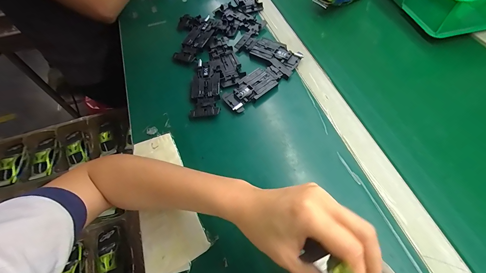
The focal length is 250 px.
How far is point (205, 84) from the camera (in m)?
0.410
